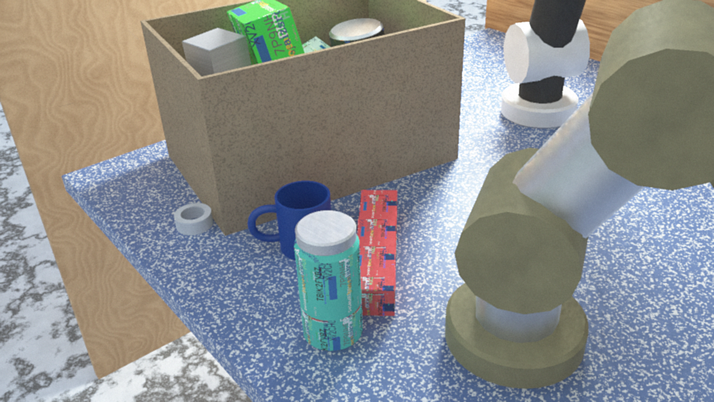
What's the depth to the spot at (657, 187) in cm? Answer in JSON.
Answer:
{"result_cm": 50.2}
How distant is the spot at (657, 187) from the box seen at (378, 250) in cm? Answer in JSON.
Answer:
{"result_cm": 35.3}
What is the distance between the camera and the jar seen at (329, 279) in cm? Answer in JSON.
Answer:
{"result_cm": 64.4}
